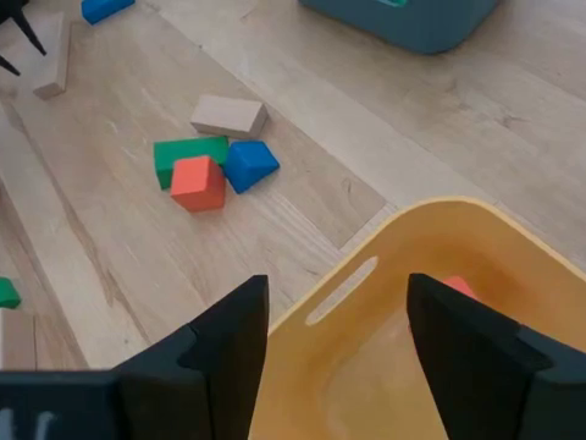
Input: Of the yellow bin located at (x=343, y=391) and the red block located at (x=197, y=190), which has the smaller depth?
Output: the yellow bin
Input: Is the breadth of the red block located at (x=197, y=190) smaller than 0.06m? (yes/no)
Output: yes
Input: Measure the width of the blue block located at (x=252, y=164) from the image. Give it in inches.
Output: 1.5in
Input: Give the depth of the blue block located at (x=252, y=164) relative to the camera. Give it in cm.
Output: 29.1cm
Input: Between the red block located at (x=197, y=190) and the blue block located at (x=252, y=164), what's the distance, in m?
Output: 0.044m
